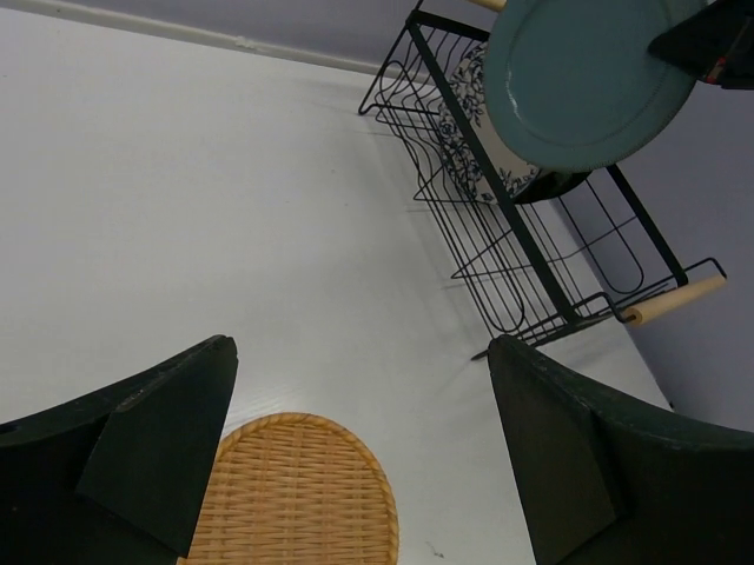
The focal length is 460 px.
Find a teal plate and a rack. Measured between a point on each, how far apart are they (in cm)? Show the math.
Teal plate: pixel (577, 93), depth ≈ 47.5 cm
Rack: pixel (548, 287), depth ≈ 44.8 cm
Offset in the image plane ≈ 20.6 cm
Depth offset = 47.5 - 44.8 = 2.7 cm
Distance = √(offset in the image plane² + depth offset²) = √(20.6² + 2.7²) = 20.8 cm
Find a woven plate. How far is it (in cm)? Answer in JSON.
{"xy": [299, 493], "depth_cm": 36.3}
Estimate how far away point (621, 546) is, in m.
0.074
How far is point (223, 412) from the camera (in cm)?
13.9
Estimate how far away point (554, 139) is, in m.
0.501
